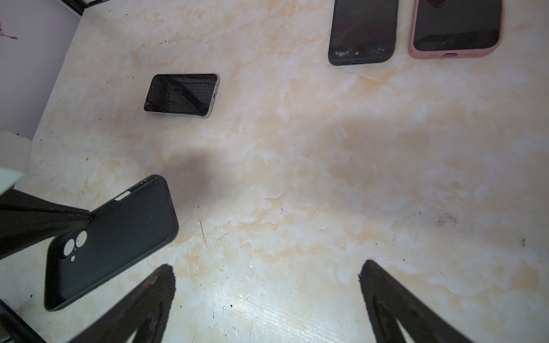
1. As a diptych made by cutting this image in two, which panel omits the phone, left or right?
right
2. Suppose a camera move to centre the phone is too large. Which side of centre will the phone end up on, left or right?
right
